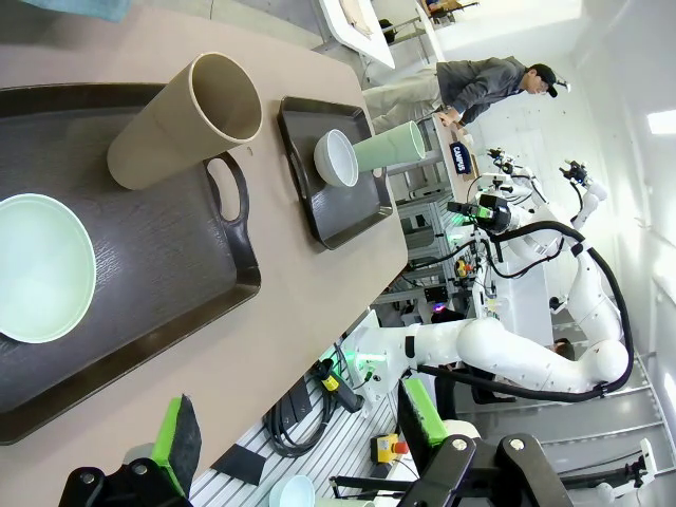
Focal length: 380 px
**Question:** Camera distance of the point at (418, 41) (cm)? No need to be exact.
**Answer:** It's roughly 335 centimeters from the lens.

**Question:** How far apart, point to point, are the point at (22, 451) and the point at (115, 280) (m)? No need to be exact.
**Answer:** About 0.19 meters.

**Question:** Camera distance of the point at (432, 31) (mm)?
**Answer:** It's 3012 millimeters away.

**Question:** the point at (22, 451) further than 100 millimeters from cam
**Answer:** Yes

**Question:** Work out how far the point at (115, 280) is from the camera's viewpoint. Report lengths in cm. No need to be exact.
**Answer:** Roughly 34 centimeters.

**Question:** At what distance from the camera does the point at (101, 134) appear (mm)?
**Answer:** The depth is 346 millimeters.

